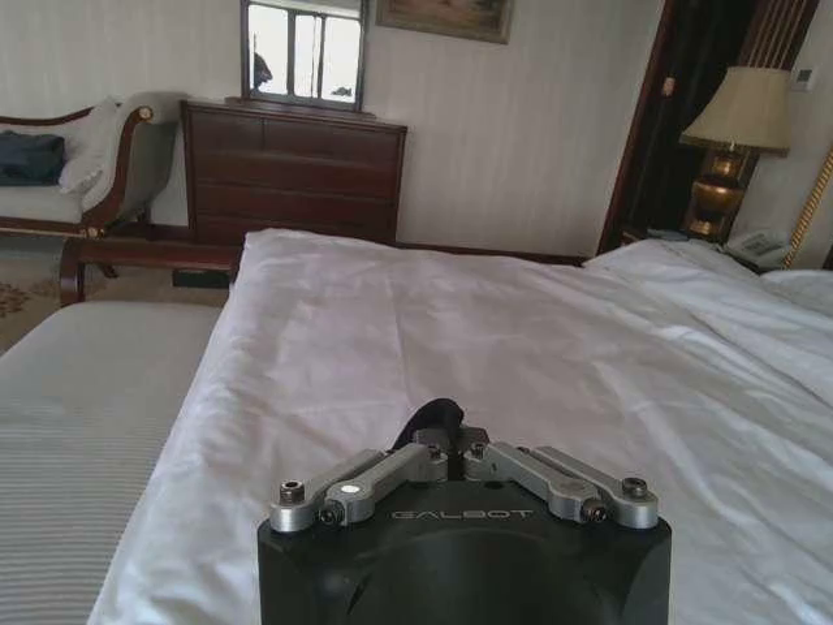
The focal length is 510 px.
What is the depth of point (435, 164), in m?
3.329
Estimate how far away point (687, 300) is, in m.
1.334
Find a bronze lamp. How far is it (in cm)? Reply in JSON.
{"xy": [742, 123], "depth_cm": 208.7}
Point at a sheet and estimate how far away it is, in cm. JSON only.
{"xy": [340, 332], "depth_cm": 96.3}
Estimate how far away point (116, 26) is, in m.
2.754
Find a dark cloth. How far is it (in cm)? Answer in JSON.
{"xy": [30, 156], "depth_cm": 247.8}
